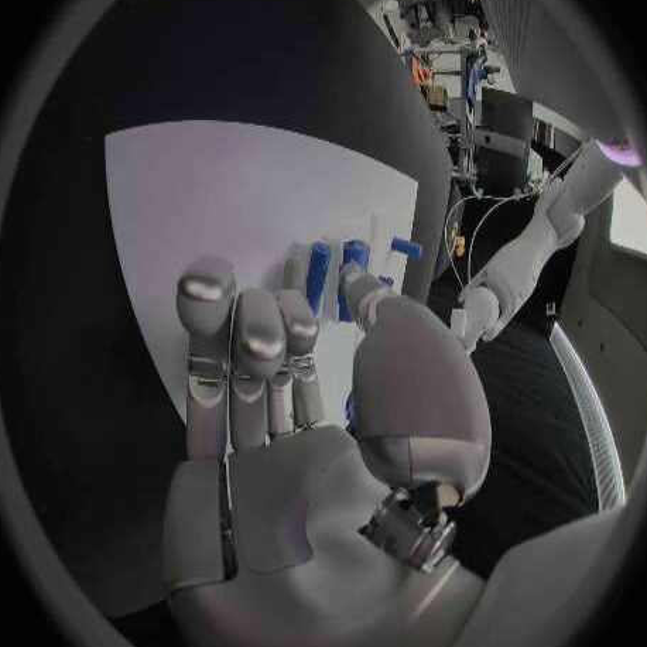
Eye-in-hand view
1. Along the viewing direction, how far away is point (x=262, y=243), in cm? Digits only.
12.0
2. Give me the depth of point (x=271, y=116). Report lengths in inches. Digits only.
3.6
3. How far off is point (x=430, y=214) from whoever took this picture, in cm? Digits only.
39.6
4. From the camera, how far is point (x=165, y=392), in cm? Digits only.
9.8
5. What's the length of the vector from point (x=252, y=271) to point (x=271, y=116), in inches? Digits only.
3.4
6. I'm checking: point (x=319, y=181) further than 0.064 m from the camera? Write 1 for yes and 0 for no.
1
